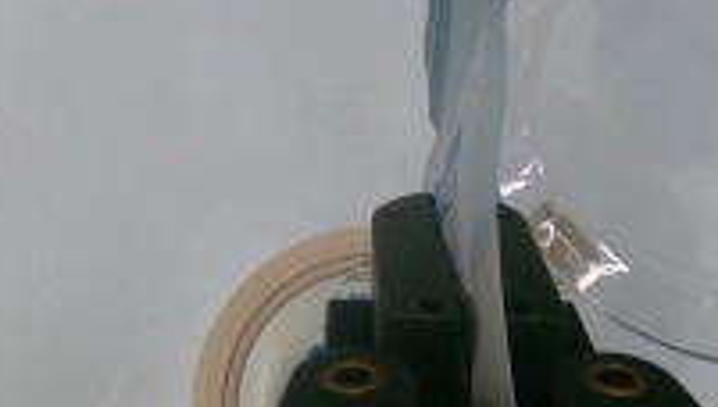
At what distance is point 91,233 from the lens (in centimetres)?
26.2

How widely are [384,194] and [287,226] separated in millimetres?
36

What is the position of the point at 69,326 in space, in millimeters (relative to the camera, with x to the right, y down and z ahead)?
(-94, 40, 252)

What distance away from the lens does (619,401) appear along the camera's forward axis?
0.07 m

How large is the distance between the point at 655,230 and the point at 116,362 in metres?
0.17

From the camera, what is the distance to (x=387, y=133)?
0.927 feet

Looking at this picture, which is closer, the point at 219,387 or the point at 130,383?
the point at 219,387

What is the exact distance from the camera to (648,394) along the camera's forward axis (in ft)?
0.24

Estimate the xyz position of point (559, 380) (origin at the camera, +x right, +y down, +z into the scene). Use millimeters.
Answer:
(20, 18, 75)

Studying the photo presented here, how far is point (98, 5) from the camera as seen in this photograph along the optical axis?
11.24 inches

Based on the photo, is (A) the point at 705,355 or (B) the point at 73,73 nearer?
(A) the point at 705,355

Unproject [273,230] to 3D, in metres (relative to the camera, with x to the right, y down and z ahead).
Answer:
(-0.029, 0.010, 0.268)

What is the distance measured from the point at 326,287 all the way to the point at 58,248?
0.414ft

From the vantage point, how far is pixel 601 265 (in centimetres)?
15.8

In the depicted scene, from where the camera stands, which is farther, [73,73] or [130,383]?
[73,73]

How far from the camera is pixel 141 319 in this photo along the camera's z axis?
0.838ft

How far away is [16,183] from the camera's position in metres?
0.26

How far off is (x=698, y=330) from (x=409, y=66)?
17.1 cm

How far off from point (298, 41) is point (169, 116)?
0.05 meters

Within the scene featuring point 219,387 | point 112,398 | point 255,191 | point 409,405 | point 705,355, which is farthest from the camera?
point 255,191

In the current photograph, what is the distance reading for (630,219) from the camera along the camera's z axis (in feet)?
0.52

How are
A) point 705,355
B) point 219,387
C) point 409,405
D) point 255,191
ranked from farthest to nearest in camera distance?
1. point 255,191
2. point 219,387
3. point 705,355
4. point 409,405

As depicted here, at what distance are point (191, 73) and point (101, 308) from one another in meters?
0.09
